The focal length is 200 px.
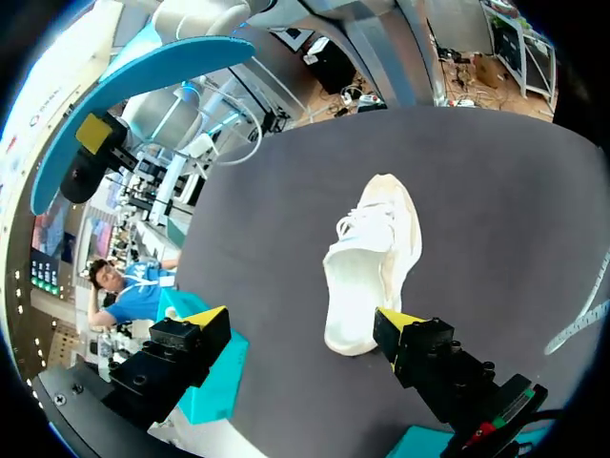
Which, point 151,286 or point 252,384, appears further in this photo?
point 151,286

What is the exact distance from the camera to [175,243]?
100.7 centimetres

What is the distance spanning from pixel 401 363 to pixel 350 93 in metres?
2.154

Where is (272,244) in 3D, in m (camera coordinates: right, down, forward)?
(-0.076, 0.027, 0.493)

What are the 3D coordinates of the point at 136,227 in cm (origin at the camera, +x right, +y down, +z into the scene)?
(-418.5, -15.8, 381.3)

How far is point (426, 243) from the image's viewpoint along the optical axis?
0.933 ft

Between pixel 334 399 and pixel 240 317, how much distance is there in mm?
314

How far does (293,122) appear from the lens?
204.5cm

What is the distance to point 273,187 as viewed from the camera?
1.845 ft

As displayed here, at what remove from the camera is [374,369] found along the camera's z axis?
0.264m

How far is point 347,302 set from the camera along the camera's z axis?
254 mm

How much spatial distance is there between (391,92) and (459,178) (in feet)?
1.839

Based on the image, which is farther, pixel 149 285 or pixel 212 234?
pixel 149 285

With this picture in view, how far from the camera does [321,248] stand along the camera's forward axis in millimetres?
405

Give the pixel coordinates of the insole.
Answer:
[134, 85]

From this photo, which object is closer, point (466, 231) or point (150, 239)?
point (466, 231)

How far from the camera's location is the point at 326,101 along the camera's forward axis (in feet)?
5.993

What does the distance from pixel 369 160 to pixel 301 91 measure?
195.2 centimetres
